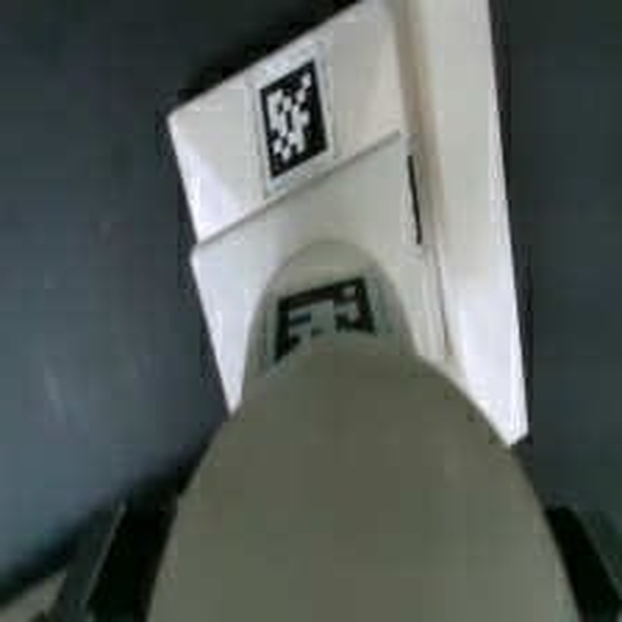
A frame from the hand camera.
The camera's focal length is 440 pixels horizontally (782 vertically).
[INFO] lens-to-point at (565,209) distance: 7.1 inches
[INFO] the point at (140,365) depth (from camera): 7.2 inches
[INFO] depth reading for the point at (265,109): 5.9 inches
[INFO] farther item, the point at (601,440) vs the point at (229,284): the point at (601,440)
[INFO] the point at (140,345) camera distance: 7.1 inches
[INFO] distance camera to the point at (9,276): 6.7 inches
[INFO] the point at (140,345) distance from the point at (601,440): 8.2 inches
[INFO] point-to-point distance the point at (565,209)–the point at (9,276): 8.8 inches
